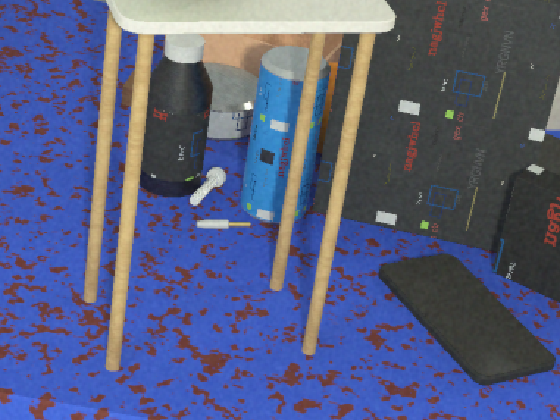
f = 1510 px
**Question:** What's the distance between the box at 554,237 and pixel 353,215?
**Answer:** 0.166 m

**Question:** Estimate how far from the lens pixel 353,215 is.
**Answer:** 1.204 m

**Question:** From where this photo was taken, how far away is the can at 280,132?
**Answer:** 1.138 m

**Question:** Quick check: how far is the bolt at 212,181 from the can at 280,132?
**Answer:** 0.094 m

**Question:** Camera-to-box at 554,237 range?
**Answer:** 1.127 m

**Question:** Guess how far the bolt at 212,181 is from the lens.
**Answer:** 1.208 m

